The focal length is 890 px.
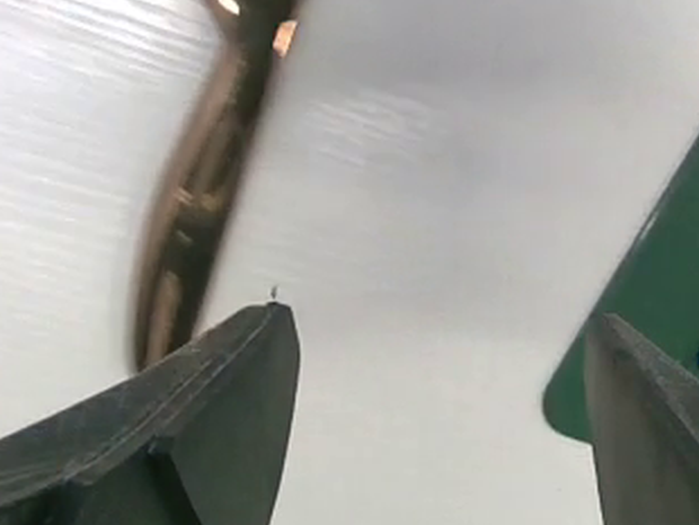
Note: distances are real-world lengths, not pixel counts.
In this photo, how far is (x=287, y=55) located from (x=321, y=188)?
3.2cm

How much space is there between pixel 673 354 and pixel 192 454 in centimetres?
17.0

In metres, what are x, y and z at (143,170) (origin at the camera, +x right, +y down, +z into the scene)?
(-0.045, -0.020, 0.201)

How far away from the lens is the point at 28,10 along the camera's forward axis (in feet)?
0.59

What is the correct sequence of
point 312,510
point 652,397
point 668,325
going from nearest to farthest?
point 652,397, point 668,325, point 312,510

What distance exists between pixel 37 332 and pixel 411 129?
4.07 inches

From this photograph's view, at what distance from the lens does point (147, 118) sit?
19.4cm

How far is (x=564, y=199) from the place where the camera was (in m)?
0.21

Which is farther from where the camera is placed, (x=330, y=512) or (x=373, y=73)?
(x=330, y=512)

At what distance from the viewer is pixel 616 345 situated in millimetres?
117

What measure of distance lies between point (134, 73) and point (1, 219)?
48mm

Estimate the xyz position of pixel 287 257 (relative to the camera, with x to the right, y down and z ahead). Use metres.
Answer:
(-0.014, -0.001, 0.214)

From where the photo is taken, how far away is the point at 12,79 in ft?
0.62

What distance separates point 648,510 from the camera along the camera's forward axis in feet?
0.31

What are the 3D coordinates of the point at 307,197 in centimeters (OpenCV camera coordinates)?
(-0.9, -1.5, 20.5)

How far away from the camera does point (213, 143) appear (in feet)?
0.65

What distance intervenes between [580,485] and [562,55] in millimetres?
135

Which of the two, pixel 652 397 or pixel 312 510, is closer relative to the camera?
pixel 652 397

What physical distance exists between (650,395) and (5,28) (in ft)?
0.48

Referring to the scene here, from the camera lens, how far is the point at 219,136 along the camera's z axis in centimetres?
19.6

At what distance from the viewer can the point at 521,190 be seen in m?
0.21

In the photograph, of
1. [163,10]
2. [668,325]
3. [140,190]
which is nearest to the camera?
[163,10]

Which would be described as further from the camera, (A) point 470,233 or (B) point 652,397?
(A) point 470,233
